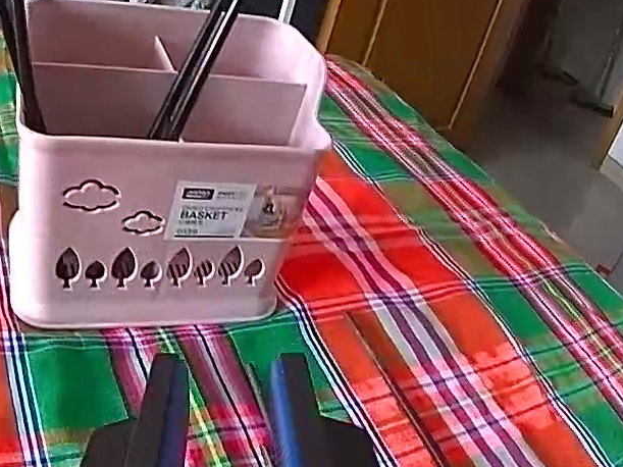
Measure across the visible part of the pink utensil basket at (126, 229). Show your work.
Actual size ≈ 13.8 cm
Opposite edges: (18, 159), (314, 180)
Size in the image = √((314 − 18)² + (180 − 159)²) = 297 px
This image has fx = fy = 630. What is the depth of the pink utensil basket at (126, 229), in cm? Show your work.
Depth = focal length × actual size ÷ size in the image = 630 × 13.8 ÷ 297 = 29.3 cm
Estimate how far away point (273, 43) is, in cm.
34.6
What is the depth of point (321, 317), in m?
0.357
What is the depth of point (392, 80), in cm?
169.4
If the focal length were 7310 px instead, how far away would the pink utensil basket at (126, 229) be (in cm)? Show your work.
Depth = focal length × actual size ÷ size in the image = 7310 × 13.8 ÷ 297 = 339.7 cm
